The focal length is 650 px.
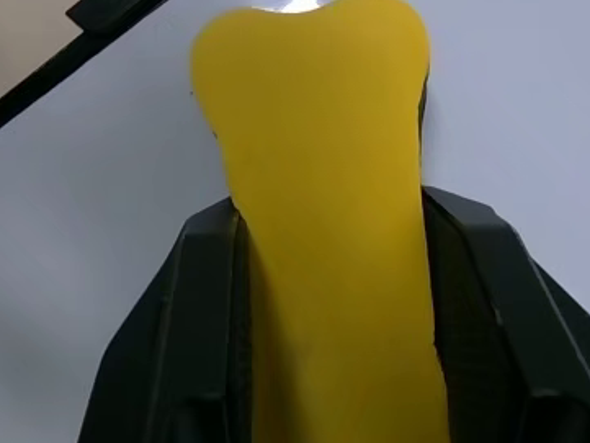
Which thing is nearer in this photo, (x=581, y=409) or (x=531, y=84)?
(x=581, y=409)

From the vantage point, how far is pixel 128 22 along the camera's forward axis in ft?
0.37

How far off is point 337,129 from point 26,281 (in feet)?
0.21

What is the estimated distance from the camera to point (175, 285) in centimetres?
7.5

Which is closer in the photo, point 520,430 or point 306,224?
point 520,430

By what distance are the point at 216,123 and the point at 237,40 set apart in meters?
0.01

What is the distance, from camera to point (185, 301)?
7.3cm

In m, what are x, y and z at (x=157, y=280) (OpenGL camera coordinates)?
(-0.017, -0.007, -0.082)

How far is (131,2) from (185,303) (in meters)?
0.07

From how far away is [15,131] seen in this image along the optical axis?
0.395 feet

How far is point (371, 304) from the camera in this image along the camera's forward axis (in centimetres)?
8.9

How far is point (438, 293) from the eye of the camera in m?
0.09

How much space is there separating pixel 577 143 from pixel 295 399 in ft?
0.20

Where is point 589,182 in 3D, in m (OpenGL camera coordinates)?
(0.048, 0.007, -0.107)

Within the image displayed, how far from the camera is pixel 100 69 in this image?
4.68 inches

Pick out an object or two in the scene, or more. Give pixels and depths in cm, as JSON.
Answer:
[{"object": "yellow eraser", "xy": [327, 260], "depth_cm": 9.0}]

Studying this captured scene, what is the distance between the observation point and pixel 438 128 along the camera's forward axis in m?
0.11
